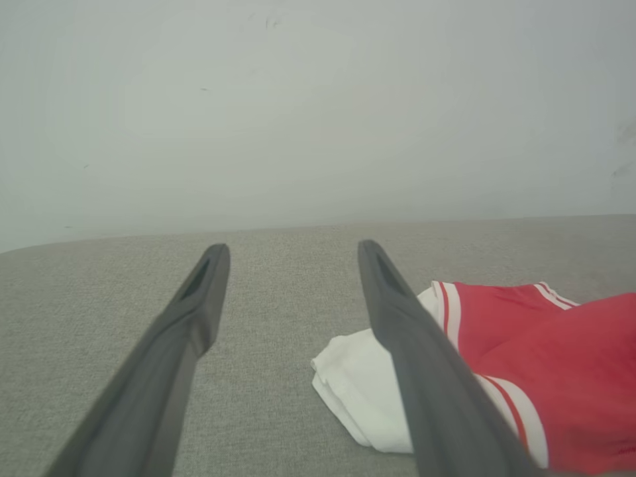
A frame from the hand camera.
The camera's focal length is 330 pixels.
How far from the camera would you say the garment at (582,371) is? Use a full sentence.

Measured from the camera, the garment at (582,371) is 8.3 in away.

Where in the image do you see a pale plain wall, and how far from the camera (in inches)?

(285,99), 20.2 in

